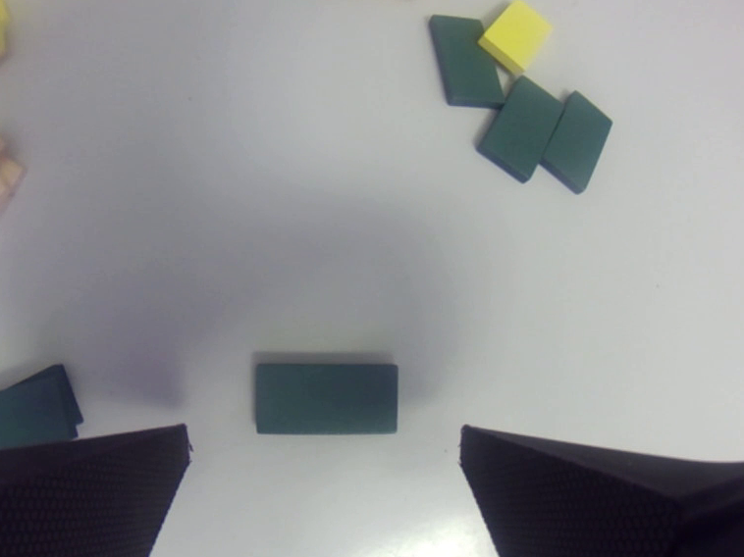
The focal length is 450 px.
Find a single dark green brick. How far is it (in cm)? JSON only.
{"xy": [326, 397], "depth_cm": 13.2}
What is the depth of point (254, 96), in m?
0.141
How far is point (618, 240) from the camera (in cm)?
14.7
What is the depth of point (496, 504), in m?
0.090
